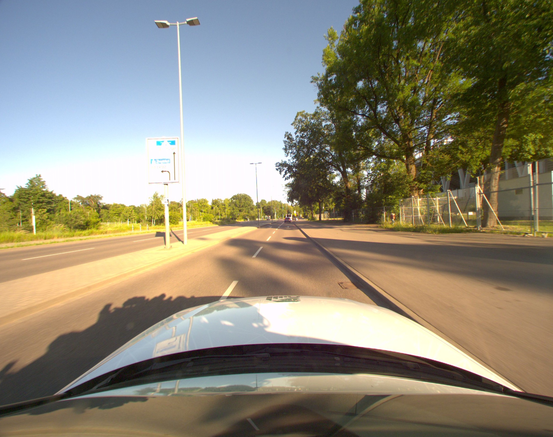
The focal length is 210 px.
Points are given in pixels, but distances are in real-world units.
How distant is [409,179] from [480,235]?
11.5 metres

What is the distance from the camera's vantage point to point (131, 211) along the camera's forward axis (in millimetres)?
57395

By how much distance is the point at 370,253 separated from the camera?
753 centimetres

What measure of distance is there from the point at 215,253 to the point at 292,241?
5.50 m

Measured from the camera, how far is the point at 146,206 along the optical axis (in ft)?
114

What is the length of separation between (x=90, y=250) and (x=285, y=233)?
534 inches

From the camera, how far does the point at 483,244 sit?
25.1ft

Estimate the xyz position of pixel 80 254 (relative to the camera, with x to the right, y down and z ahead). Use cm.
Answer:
(-898, 167, 931)

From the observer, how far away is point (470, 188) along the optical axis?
12335 mm

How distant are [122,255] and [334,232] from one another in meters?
13.7

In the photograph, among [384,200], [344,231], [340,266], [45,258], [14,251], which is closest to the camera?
[340,266]

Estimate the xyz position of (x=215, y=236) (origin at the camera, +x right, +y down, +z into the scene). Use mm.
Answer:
(-5096, 1468, 16330)

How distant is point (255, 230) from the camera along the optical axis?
82.2 feet

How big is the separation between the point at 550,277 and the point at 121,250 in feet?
48.8

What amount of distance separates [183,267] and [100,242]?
41.6 feet

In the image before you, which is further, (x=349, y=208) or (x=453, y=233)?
(x=349, y=208)

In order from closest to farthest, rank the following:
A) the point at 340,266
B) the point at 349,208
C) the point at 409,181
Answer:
the point at 340,266
the point at 409,181
the point at 349,208

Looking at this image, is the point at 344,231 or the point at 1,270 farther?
the point at 344,231

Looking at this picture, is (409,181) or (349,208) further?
(349,208)

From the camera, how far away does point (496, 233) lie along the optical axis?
10.4m

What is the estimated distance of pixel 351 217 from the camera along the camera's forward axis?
117 ft

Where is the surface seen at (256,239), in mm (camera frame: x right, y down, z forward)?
(-1687, 1562, 14394)

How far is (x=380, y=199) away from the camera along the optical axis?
24.8 metres
